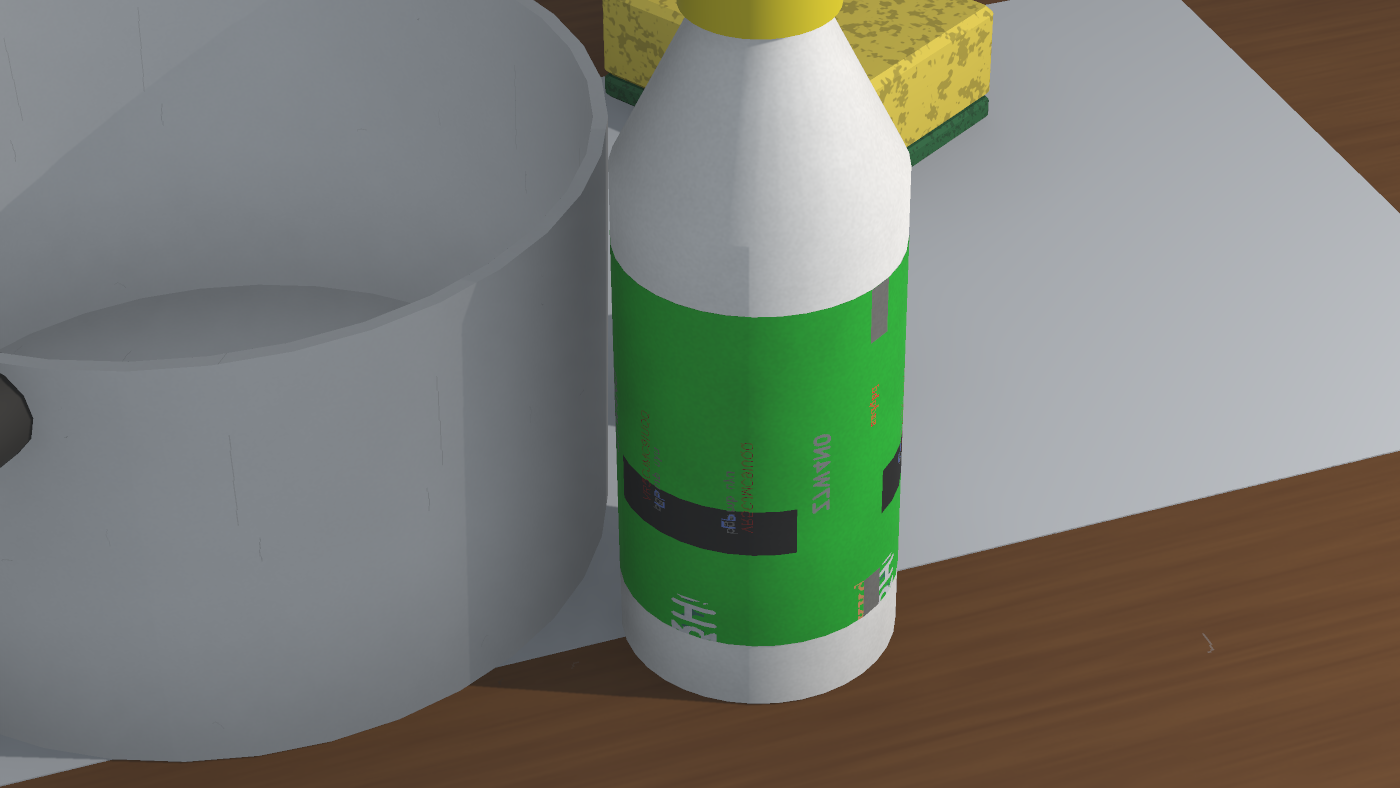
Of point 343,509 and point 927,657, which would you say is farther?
point 927,657

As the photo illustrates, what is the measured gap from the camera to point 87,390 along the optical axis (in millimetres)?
553

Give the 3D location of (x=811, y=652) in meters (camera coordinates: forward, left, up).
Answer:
(0.614, -0.022, -0.051)

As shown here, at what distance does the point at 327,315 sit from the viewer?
2.379ft

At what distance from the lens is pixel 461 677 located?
0.622 metres

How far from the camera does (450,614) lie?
610 millimetres

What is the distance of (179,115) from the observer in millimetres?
709

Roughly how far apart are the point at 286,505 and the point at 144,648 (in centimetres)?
4.3

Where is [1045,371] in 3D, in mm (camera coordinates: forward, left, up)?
(711, -79, 5)

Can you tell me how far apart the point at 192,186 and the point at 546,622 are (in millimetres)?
151

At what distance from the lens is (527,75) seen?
2.185 feet

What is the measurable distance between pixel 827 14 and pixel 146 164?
0.727 ft

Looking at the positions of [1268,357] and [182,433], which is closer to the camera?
[182,433]

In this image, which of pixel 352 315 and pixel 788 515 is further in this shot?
pixel 352 315

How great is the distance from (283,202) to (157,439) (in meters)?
0.172

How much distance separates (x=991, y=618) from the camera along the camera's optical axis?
641 millimetres

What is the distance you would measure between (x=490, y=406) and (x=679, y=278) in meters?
0.050

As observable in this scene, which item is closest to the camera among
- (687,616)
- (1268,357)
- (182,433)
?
(182,433)

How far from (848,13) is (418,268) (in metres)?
0.136

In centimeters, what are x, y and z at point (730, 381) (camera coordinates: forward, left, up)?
(57.4, -0.6, 0.2)

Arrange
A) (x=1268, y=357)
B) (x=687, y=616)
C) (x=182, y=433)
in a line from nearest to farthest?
(x=182, y=433) < (x=687, y=616) < (x=1268, y=357)

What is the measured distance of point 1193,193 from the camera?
2.535 feet

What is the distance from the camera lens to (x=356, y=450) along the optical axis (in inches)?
22.57
